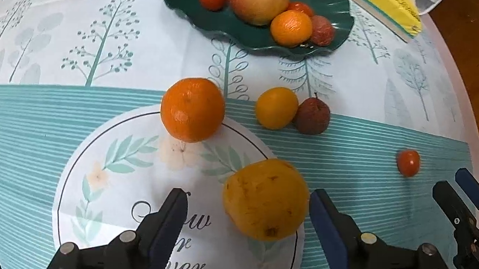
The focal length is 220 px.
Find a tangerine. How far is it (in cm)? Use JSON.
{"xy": [193, 105], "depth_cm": 13.9}
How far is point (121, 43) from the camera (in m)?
0.18
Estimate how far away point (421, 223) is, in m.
0.19
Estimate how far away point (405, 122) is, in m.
0.23
